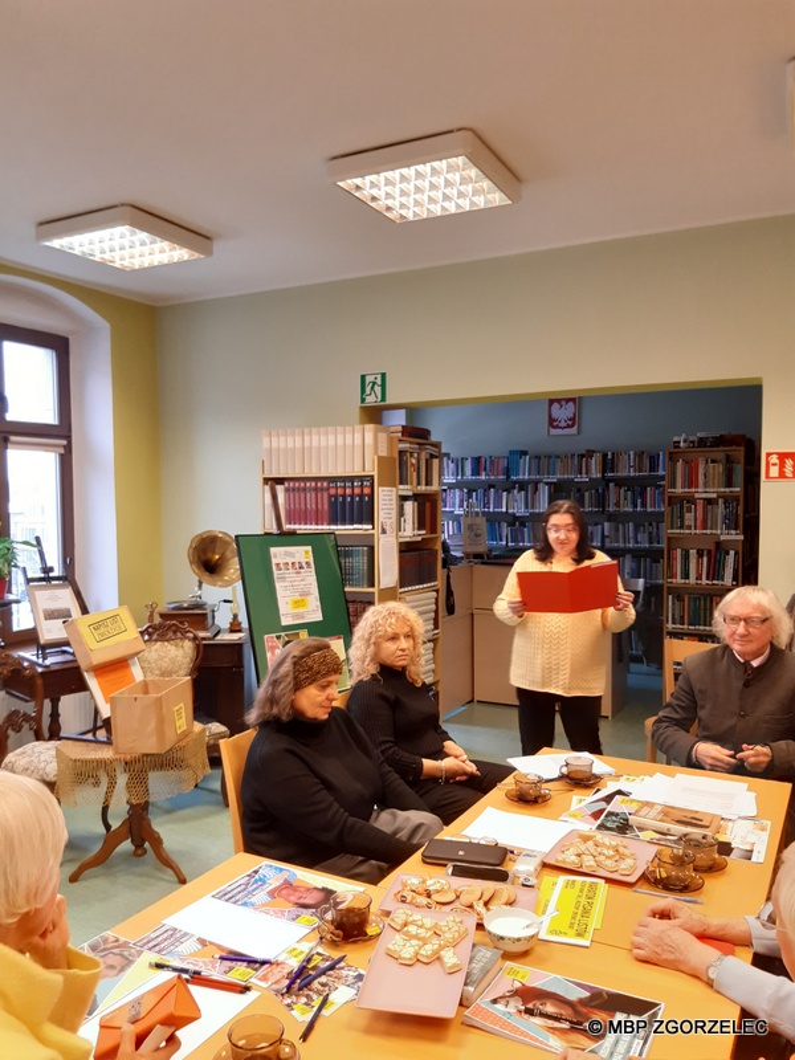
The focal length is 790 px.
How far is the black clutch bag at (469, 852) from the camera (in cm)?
193.4
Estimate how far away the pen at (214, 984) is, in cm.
144.0
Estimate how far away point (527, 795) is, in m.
2.355
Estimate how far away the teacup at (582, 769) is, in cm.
249.6
